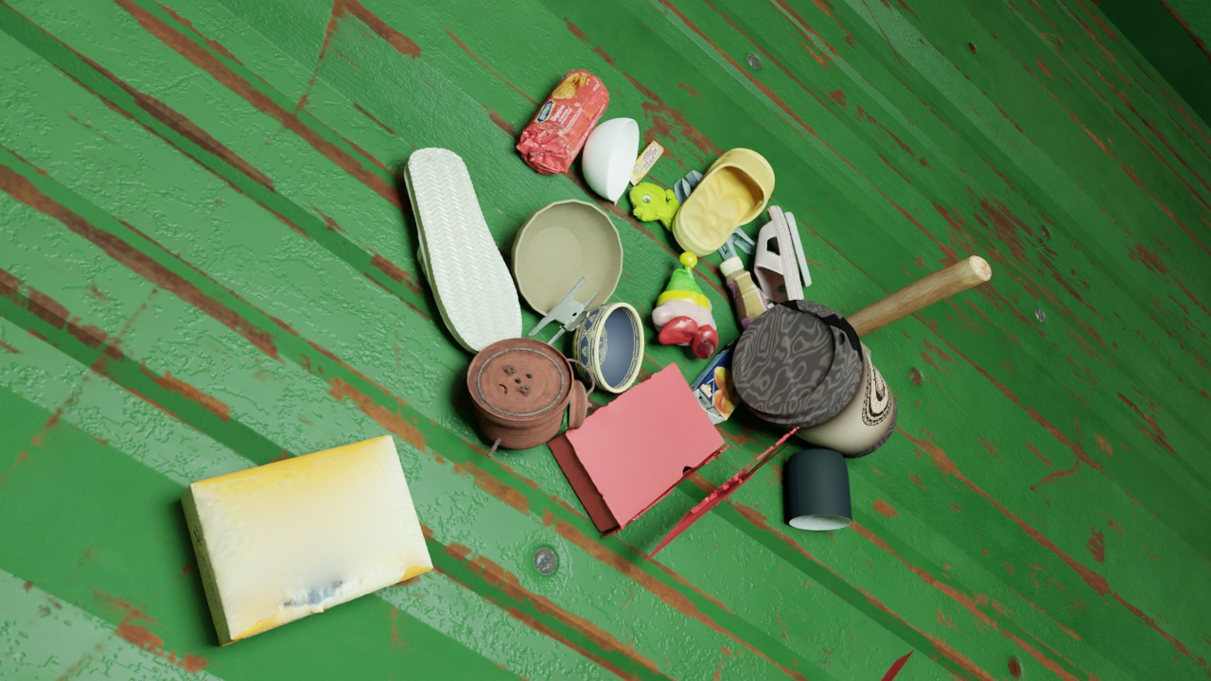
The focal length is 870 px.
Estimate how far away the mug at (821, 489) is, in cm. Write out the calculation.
Opposite edges: (818, 448), (818, 531)
Actual size parallel to the image plane: about 11.7 cm
Size in the image = 531 - 448 = 83 px
Depth = focal length * actual size / size in the image = 870 * 11.7 / 83 = 122.6 cm
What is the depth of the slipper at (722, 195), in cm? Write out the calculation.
Opposite edges: (760, 154), (683, 250)
Actual size parallel to the image plane: about 18.4 cm
Size in the image = sqrt((760 - 683)^2 + (250 - 154)^2) = 123 px
Depth = focal length * actual size / size in the image = 870 * 18.4 / 123 = 130.1 cm
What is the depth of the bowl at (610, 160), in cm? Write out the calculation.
Opposite edges: (627, 117), (601, 197)
Actual size parallel to the image plane: about 11.7 cm
Size in the image = sqrt((627 - 601)^2 + (197 - 117)^2) = 84 px
Depth = focal length * actual size / size in the image = 870 * 11.7 / 84 = 121.2 cm
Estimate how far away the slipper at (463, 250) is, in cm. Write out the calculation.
Opposite edges: (417, 149), (494, 342)
Actual size parallel to the image plane: about 25.0 cm
Size in the image = sqrt((494 - 417)^2 + (342 - 149)^2) = 208 px
Depth = focal length * actual size / size in the image = 870 * 25.0 / 208 = 104.6 cm
